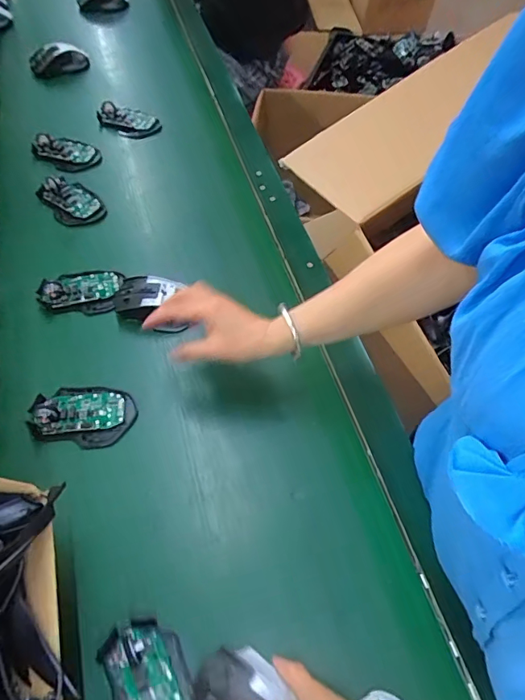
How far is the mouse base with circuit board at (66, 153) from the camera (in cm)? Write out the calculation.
Opposite edges: (31, 147), (101, 162)
Real span ~ 12.3 cm
Span in the image = sqrt((101 - 31)**2 + (162 - 147)**2) = 72 px
Focal length ~ 470 px
Distance from the camera = focal length * real span / span in the image = 470 * 12.3 / 72 = 80.3 cm
